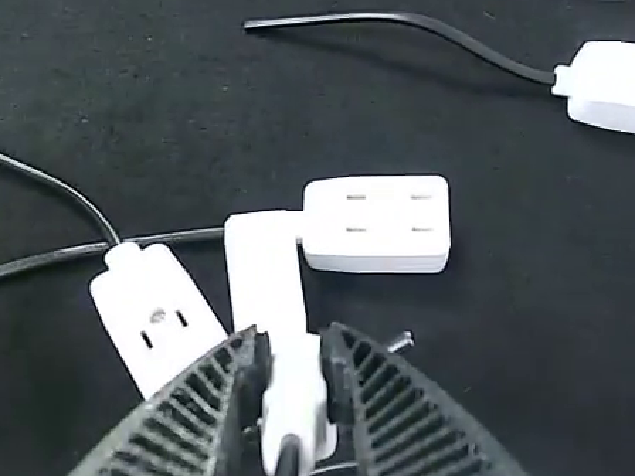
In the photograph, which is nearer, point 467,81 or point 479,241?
point 479,241

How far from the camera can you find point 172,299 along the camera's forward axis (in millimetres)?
197

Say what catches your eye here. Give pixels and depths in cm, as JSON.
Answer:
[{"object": "white four-slot outlet block", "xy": [377, 223], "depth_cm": 21.0}]

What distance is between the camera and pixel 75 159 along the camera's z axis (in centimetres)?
24.0

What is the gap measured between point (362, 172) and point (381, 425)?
148mm

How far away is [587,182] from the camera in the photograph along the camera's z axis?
0.242 meters

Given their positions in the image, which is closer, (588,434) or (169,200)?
(588,434)

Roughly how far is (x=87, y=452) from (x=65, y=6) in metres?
0.175

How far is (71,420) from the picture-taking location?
0.204m

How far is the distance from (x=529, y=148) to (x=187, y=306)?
14.2 cm

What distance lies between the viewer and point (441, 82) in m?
0.258

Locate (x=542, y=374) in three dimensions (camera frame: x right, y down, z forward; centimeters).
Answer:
(7.5, 4.6, 21.3)

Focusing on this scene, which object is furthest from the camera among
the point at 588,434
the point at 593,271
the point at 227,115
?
the point at 227,115

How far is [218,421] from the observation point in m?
0.103

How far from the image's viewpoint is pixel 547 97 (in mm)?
256

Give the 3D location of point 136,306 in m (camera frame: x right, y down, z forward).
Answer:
(-0.055, 0.021, 0.197)

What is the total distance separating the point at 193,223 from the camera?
0.759 ft

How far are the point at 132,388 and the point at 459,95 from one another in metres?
0.163
